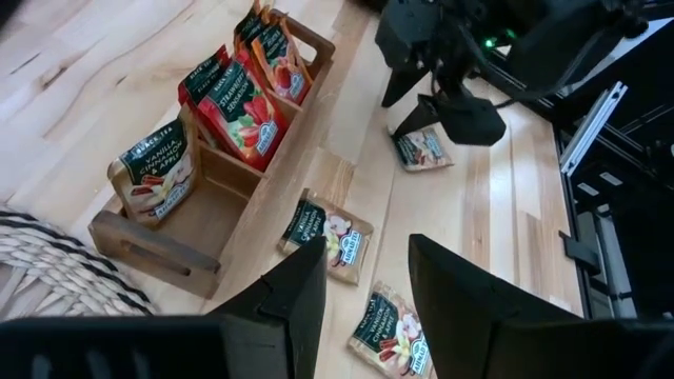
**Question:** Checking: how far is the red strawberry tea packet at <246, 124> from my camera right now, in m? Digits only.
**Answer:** 0.254

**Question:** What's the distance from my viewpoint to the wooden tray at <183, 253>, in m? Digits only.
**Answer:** 0.184

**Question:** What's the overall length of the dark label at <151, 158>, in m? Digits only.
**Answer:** 0.040

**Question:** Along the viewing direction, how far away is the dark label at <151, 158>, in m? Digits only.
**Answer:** 0.189

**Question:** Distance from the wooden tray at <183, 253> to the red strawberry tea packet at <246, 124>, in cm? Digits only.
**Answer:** 11.0

